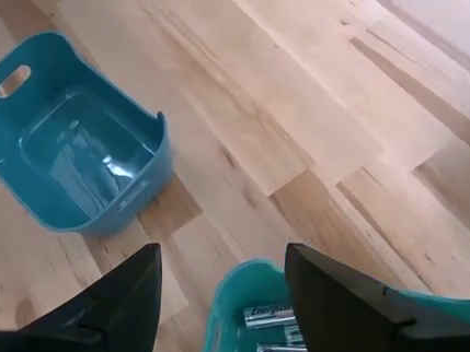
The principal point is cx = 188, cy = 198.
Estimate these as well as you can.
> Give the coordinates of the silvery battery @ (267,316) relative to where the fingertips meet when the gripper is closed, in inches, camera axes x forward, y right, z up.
(4.5, 1.4, -2.2)
